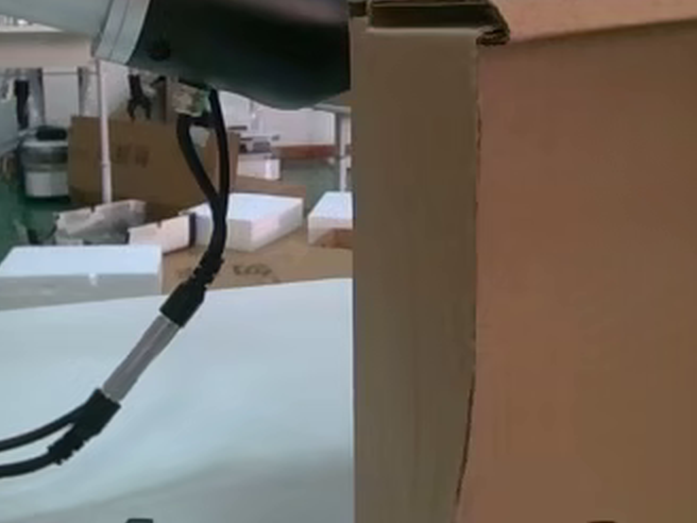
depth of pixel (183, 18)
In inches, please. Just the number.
13.2
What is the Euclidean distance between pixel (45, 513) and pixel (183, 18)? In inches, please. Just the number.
11.1
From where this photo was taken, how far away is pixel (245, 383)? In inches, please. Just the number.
23.5
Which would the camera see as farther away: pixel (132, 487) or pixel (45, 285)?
pixel (45, 285)
